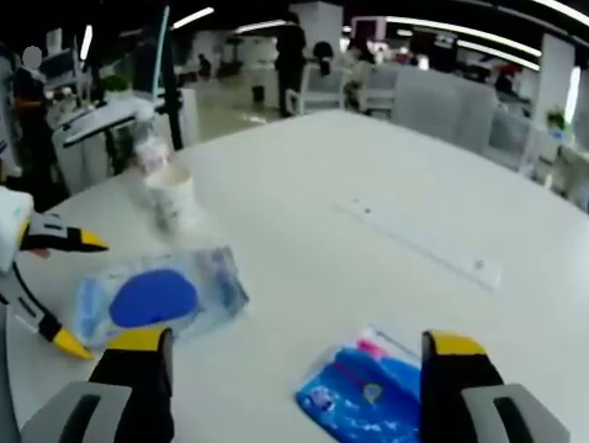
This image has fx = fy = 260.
Q1. If I'm looking through this camera, how far away is the surface at column 372, row 431, in cm?
A1. about 15.1 centimeters

Q2. What depth does the camera see the surface at column 333, row 119 at, in cm?
A2. about 89.1 centimeters

Q3. Find the depth of the surface at column 296, row 78. [cm]
A3. about 273.6 centimeters

Q4. Estimate the distance from the camera to the surface at column 365, row 177. [cm]
A4. about 51.0 centimeters

Q5. Relative to the camera, is the surface at column 259, row 384 farther off than the surface at column 216, row 110? (yes/no)
A5. no

